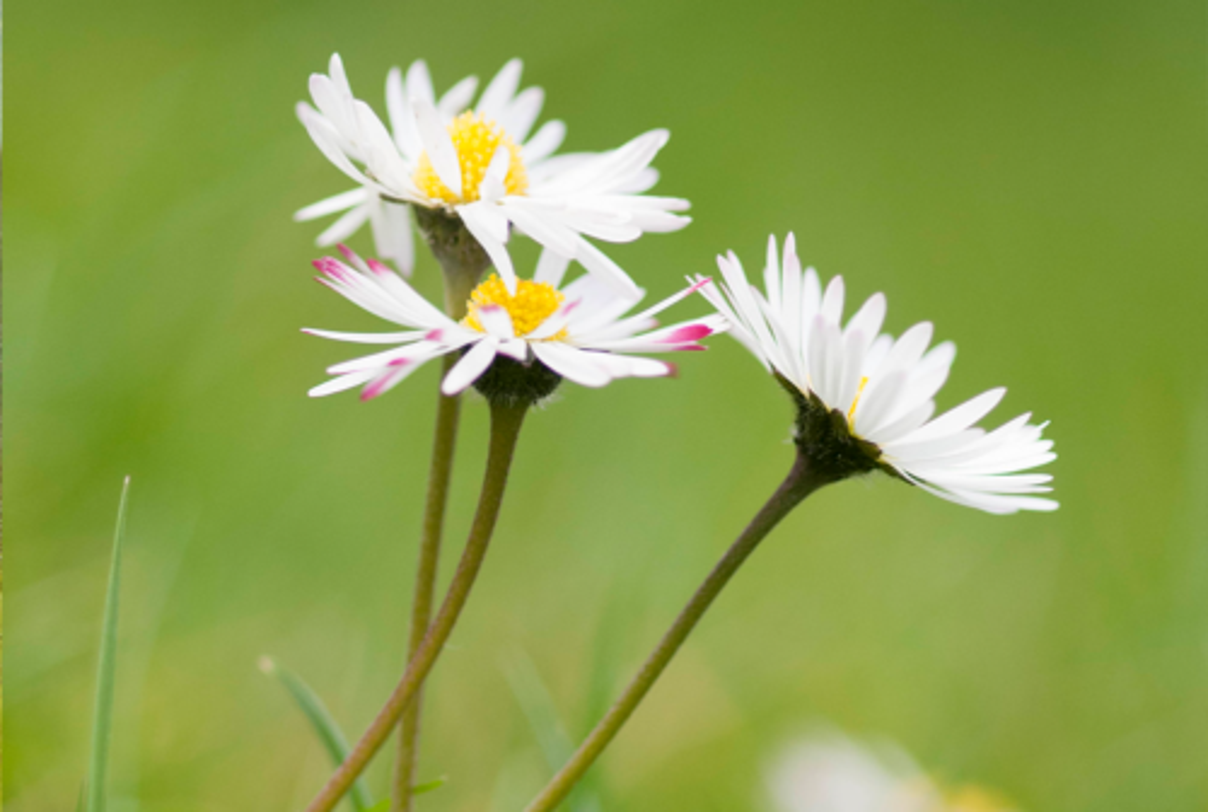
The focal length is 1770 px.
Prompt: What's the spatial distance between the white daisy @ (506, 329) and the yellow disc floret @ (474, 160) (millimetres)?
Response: Approx. 21 mm.

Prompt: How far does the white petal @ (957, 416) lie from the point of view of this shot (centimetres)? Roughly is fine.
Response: Approx. 10 cm.

